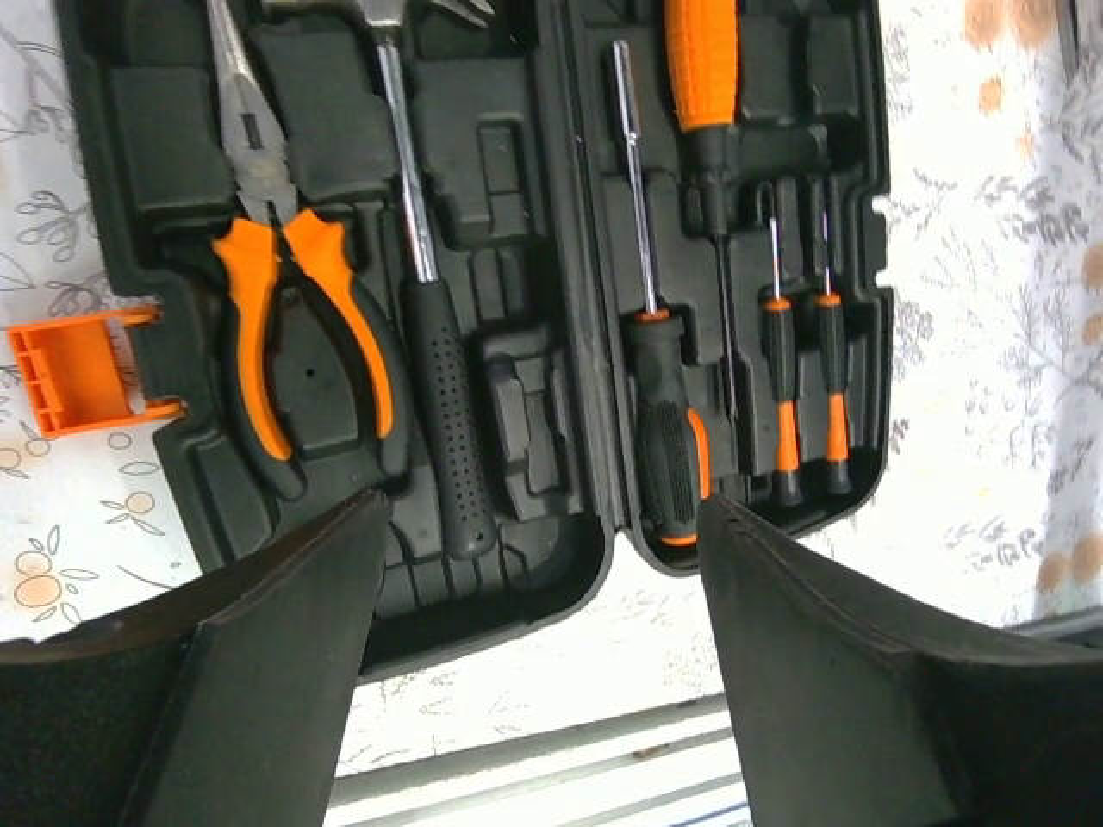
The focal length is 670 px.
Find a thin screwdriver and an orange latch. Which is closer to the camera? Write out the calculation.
Thin screwdriver: pixel (779, 310), depth ≈ 28.7 cm
Orange latch: pixel (66, 360), depth ≈ 21.1 cm
Depths: 21.1 < 28.7
Answer: orange latch
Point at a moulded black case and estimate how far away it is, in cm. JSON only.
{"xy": [510, 95], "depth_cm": 22.5}
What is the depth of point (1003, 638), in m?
0.073
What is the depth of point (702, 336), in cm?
27.7
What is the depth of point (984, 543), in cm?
41.7
